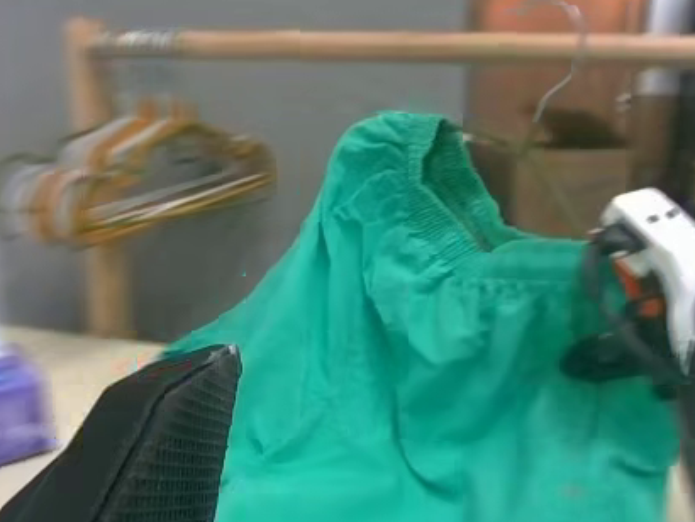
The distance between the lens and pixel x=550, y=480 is 390mm.
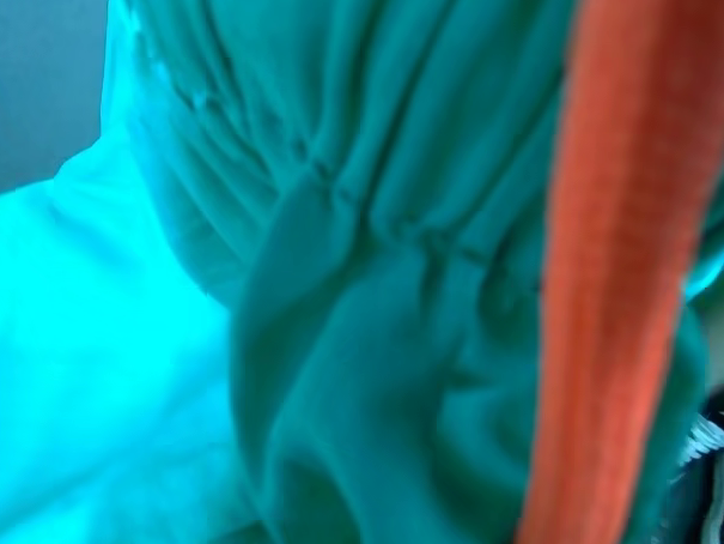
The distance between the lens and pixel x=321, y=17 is 76mm.
